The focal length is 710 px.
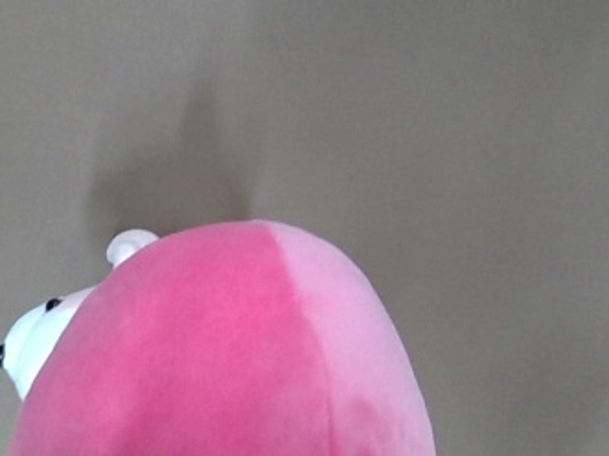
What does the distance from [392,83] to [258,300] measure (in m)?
0.373

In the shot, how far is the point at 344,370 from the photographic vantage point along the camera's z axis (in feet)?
0.569

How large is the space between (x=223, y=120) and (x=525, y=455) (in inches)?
15.87

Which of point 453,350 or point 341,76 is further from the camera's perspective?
point 453,350

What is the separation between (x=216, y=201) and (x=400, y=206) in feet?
0.466

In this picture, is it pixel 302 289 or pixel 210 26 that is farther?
pixel 210 26

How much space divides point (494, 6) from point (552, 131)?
10.5 cm

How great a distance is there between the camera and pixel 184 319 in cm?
18.1

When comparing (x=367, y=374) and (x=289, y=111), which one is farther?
(x=289, y=111)

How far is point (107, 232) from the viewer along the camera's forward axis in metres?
0.545

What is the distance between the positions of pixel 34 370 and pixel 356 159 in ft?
0.902

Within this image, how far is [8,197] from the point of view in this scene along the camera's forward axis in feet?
1.740

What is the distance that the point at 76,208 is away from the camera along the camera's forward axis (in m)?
0.537

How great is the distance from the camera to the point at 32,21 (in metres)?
0.495

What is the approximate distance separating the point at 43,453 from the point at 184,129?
0.378m

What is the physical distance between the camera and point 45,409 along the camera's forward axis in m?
0.178

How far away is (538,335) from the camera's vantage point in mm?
602

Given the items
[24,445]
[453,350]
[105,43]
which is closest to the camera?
[24,445]

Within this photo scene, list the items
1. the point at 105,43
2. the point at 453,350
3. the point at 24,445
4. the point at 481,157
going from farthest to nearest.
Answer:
the point at 453,350, the point at 481,157, the point at 105,43, the point at 24,445

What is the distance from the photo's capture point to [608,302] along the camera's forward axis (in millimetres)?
597

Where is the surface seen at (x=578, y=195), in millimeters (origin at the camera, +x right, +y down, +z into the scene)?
(216, -25, 566)

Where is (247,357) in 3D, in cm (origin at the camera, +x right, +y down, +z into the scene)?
(-1.4, 3.2, 17.2)

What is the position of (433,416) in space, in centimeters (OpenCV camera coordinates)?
(11.3, 16.6, 61.9)
